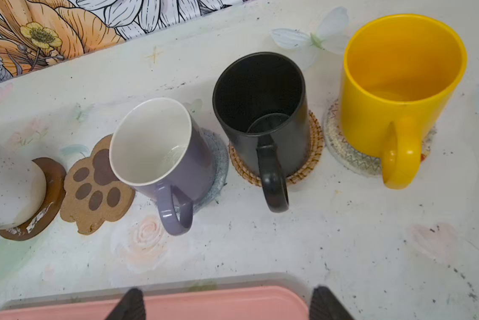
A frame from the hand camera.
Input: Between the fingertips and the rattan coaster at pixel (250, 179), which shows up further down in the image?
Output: the fingertips
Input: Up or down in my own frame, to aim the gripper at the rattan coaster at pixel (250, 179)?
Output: down
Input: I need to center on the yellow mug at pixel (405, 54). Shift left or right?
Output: right
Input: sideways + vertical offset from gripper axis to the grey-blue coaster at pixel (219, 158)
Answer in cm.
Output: 0.5 to the left and 8.3 down
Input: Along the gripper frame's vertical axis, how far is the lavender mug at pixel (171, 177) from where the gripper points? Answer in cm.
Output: 5.3 down
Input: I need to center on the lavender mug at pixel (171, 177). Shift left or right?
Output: left
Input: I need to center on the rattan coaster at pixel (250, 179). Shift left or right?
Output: right
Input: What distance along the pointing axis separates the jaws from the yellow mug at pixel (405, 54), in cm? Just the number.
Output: 19.2
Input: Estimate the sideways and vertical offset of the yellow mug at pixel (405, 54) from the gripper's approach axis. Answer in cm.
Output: 16.0 to the right and 3.8 up
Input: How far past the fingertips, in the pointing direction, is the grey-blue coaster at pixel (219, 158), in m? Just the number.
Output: 0.231
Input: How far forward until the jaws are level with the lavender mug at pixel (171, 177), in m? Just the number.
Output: 0.149
